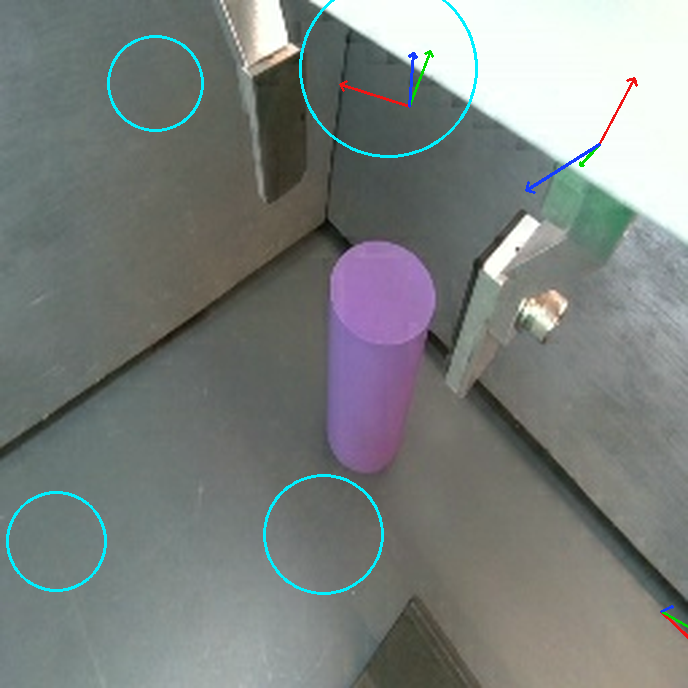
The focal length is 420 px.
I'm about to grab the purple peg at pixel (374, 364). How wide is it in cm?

4.5

